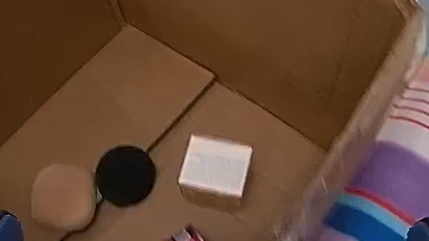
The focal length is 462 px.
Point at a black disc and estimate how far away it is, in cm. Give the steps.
Location: (125, 176)
Edges: (125, 144), (125, 208)
Apparent size = 208 - 144 = 64 px
Physical size ≈ 5.7 cm
Depth = focal length * physical size / apparent size = 462 * 5.7 / 64 = 41.1 cm
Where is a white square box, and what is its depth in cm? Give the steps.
Location: (216, 171)
Edges: (184, 159), (247, 174)
Apparent size = sqrt((247 - 184)^2 + (174 - 159)^2) = 65 px
Physical size ≈ 5.2 cm
Depth = focal length * physical size / apparent size = 462 * 5.2 / 65 = 37.0 cm
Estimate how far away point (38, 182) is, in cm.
39.9
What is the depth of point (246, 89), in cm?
43.5
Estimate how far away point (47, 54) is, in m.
0.440
